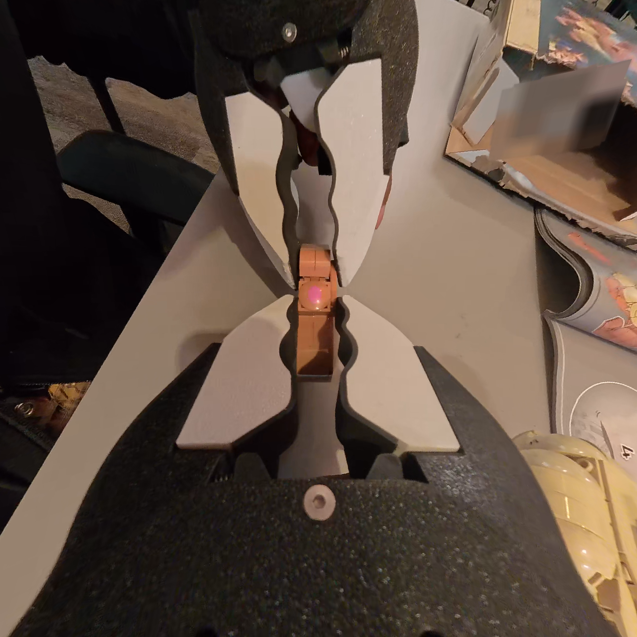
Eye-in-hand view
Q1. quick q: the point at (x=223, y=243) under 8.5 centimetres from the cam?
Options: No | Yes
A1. No

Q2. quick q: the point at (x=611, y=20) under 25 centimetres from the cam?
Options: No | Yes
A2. No

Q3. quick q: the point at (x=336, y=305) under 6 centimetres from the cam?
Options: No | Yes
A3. No

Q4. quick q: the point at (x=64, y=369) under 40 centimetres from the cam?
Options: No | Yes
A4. Yes

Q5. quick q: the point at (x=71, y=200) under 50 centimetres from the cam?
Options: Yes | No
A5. Yes

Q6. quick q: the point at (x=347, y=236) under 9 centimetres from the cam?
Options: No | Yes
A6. No

